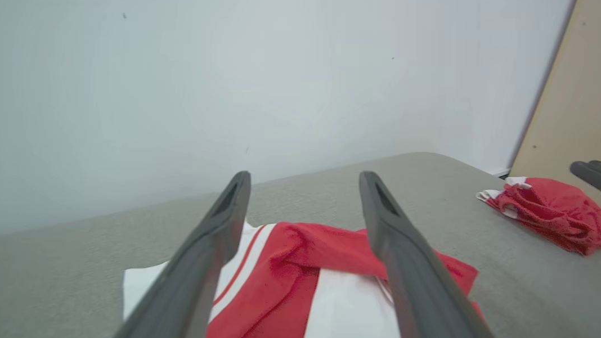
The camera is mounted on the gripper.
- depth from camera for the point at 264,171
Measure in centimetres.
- Around 61.7 centimetres.
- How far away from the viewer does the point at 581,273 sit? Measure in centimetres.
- It's 31.1 centimetres away.
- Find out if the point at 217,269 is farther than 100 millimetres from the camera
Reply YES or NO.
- NO
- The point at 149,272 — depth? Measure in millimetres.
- 255 millimetres from the camera.
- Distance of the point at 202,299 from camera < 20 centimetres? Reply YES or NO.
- YES
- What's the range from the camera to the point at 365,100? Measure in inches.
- That's 26.4 inches.
